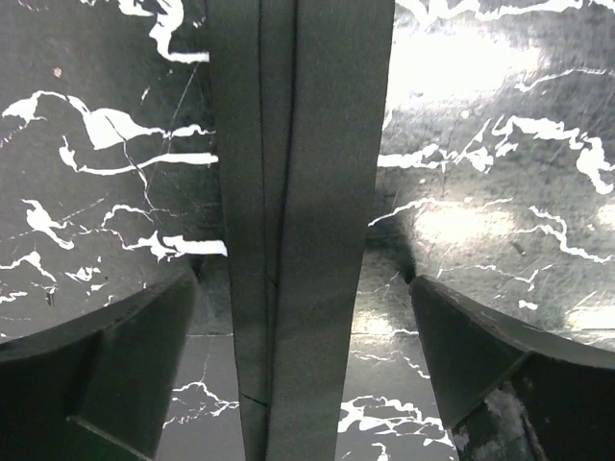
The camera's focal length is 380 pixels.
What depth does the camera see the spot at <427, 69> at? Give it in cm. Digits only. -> 12.5
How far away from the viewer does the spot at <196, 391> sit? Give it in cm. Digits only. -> 17.7
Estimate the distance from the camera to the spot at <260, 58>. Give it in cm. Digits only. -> 12.3
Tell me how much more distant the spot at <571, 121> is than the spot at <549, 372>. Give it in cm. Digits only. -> 6.4
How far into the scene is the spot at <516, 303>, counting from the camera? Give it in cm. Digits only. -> 15.9
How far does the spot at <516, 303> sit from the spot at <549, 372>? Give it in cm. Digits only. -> 10.3
